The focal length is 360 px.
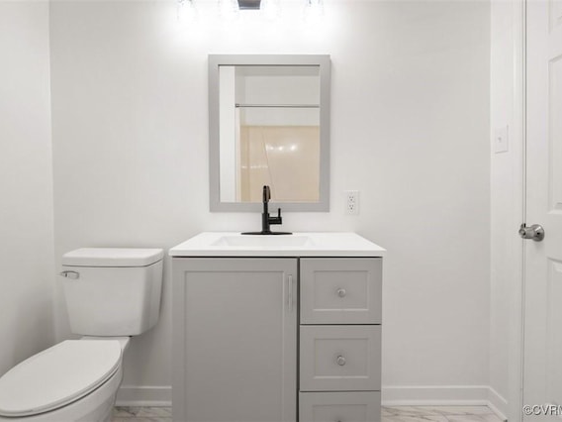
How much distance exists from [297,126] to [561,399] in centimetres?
154

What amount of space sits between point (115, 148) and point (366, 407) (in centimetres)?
162

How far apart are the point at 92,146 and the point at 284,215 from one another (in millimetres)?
1042

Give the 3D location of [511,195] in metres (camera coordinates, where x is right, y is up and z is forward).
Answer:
(1.05, 0.07, 1.67)

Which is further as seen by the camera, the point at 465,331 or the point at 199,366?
the point at 465,331

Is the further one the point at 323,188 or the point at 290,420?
the point at 323,188

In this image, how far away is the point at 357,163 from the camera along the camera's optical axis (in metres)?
1.84

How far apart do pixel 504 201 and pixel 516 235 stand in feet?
0.67

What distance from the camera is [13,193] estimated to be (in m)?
1.56

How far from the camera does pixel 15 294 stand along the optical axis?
1572mm

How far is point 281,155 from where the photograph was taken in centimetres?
180

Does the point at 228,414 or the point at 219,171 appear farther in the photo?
the point at 219,171

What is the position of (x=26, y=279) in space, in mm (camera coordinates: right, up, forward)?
(-1196, -322, 1639)

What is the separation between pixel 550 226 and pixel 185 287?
1412 mm

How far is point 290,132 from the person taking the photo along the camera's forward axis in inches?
70.8

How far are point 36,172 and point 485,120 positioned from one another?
224 centimetres

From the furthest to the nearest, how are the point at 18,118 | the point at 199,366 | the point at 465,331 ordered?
the point at 465,331, the point at 18,118, the point at 199,366

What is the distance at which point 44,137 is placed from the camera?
1.74 meters

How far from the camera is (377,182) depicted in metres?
1.84

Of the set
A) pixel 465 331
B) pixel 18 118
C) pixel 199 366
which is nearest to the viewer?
pixel 199 366

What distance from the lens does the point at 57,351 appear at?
1370 millimetres

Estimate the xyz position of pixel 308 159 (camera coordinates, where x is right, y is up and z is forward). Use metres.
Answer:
(0.14, 0.26, 1.81)

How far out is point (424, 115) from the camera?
1.84 m
